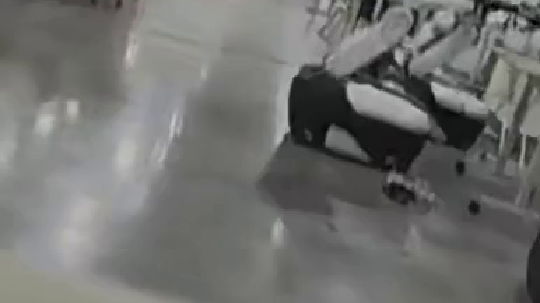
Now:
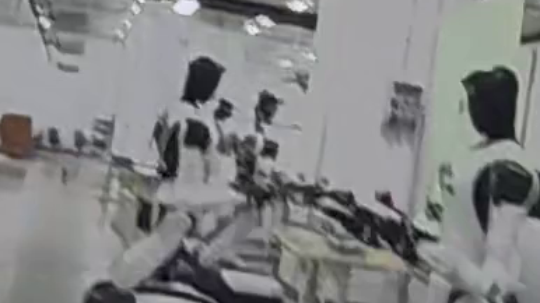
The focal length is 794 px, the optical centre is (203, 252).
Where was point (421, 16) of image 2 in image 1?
out of view
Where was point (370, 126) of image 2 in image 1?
out of view
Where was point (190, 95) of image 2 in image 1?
out of view
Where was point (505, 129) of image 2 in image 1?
out of view
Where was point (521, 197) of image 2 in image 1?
out of view
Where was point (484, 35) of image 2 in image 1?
out of view
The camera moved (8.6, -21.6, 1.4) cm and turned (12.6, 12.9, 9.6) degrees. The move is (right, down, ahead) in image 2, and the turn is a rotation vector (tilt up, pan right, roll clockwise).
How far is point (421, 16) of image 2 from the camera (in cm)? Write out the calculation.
In image 1: out of view, so can't triangulate
Depth by eye: about 607.9 cm
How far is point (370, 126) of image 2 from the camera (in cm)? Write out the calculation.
In image 1: out of view, so can't triangulate
Depth by eye: about 615.5 cm
